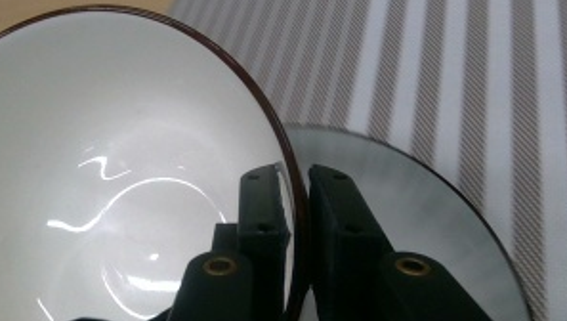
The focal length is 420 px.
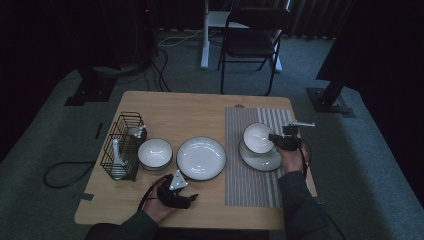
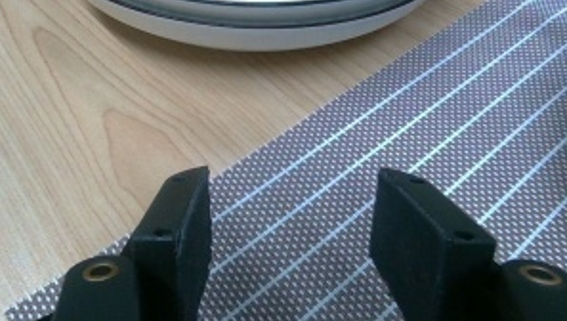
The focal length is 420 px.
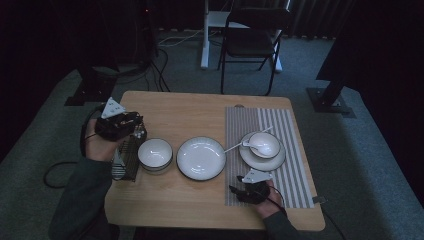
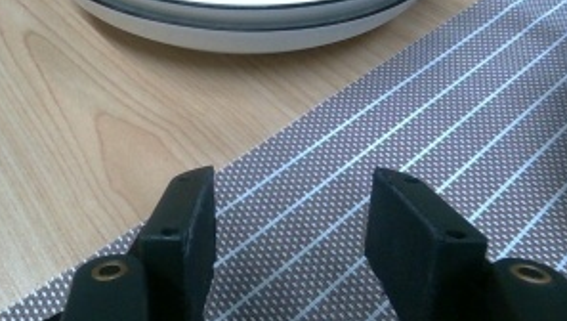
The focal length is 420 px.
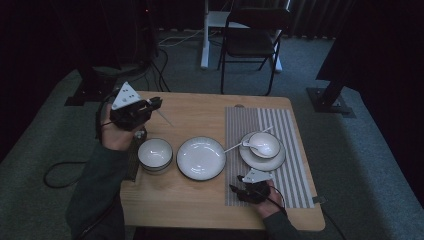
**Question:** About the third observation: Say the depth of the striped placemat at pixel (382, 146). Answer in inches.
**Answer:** ~5.7in.

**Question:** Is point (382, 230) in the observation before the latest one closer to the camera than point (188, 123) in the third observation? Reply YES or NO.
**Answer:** YES.

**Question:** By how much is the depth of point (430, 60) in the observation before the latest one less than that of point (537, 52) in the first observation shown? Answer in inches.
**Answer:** 2.3in.

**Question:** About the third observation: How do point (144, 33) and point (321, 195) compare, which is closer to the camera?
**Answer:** Point (321, 195).

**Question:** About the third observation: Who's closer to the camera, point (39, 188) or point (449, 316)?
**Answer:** Point (449, 316).

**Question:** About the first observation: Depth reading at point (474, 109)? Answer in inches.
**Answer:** ~8.7in.

